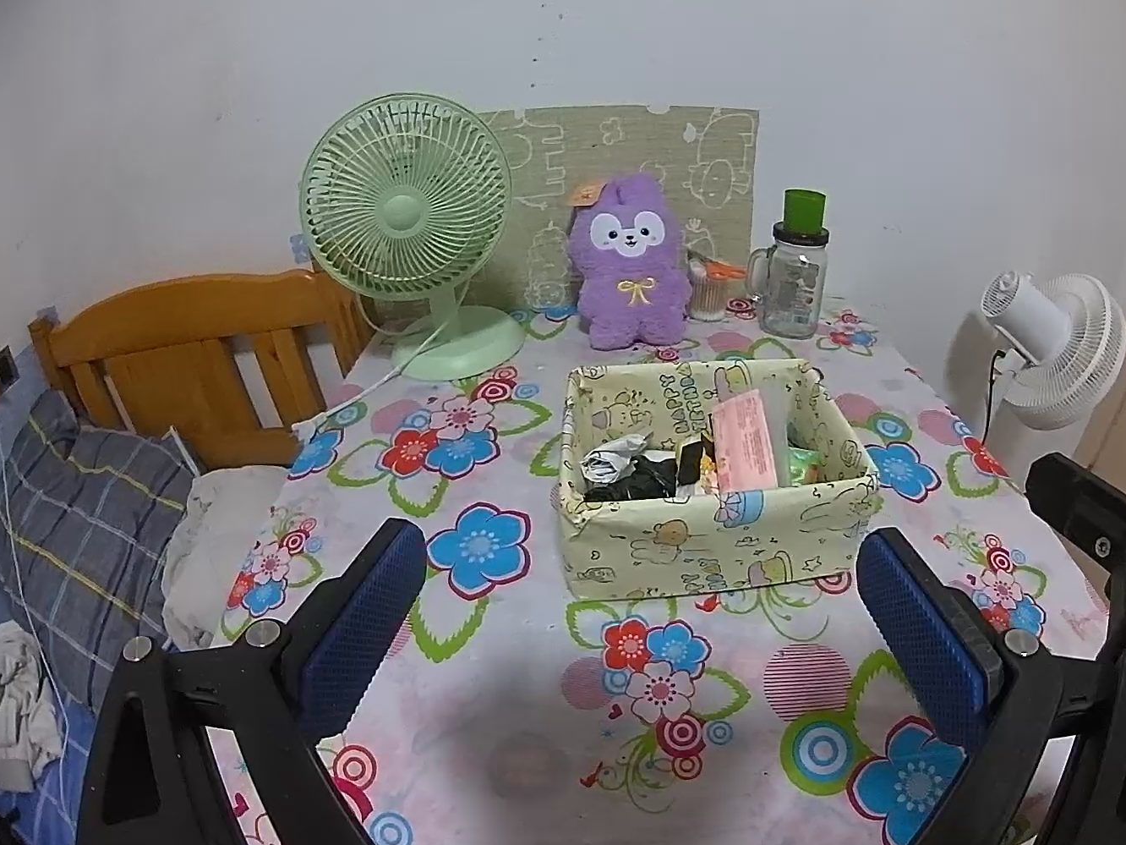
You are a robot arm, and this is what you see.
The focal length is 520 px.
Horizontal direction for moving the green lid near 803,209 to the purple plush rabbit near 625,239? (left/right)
left
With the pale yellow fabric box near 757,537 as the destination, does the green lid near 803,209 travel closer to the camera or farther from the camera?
closer
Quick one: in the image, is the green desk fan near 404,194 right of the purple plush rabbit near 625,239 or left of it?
left
